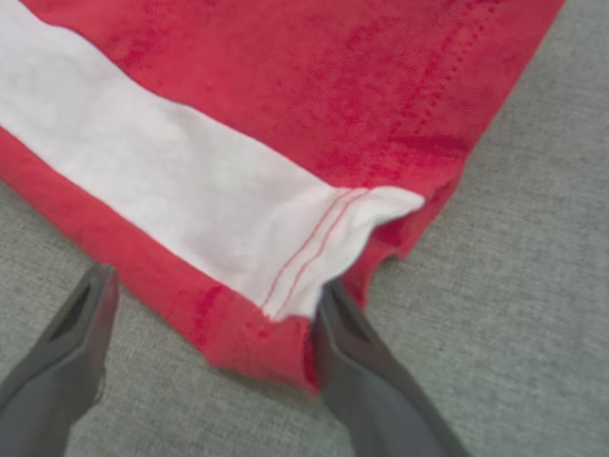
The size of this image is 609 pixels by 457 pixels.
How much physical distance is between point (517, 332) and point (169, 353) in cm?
8.1

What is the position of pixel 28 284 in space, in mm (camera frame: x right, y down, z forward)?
(-78, 16, 121)

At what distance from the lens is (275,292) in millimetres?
105

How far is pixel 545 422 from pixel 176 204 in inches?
3.77

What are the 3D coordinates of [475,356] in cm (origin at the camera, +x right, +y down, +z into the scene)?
(3.8, 2.9, 11.6)

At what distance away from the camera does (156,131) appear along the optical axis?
12.4 centimetres

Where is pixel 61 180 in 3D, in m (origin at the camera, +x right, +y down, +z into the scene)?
(-0.065, -0.013, 0.117)

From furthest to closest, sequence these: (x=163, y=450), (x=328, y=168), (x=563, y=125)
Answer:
(x=563, y=125), (x=328, y=168), (x=163, y=450)

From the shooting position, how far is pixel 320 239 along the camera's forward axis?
107 mm

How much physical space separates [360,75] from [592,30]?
107mm

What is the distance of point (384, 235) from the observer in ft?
0.394

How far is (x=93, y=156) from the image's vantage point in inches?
4.73

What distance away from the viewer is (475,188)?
141mm

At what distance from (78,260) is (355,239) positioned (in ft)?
0.255

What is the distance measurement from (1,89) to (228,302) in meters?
0.085

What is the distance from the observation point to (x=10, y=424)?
0.192ft

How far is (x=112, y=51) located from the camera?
0.126 m

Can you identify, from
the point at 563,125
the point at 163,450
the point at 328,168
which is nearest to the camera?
the point at 163,450

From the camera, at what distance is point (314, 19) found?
12.1 cm

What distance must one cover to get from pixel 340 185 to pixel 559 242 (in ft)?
0.185

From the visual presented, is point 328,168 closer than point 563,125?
Yes

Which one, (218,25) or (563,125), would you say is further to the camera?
(563,125)

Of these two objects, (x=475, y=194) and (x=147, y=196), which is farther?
(x=475, y=194)
